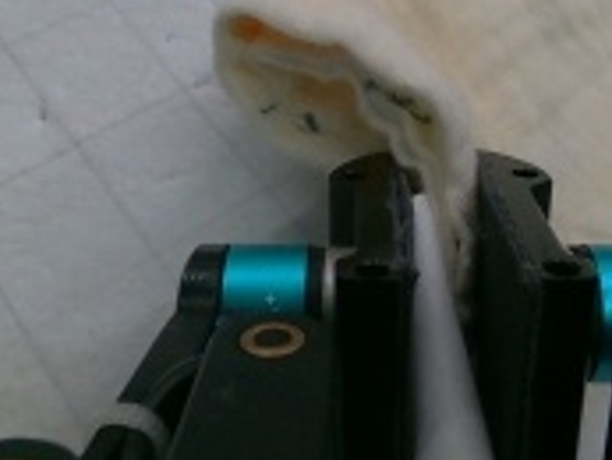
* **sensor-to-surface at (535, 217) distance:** 0.082 m
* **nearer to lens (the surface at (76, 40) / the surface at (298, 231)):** the surface at (298, 231)
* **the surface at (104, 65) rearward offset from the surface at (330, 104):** 0.027 m
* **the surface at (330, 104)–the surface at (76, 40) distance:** 0.054 m
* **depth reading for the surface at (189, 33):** 0.135 m
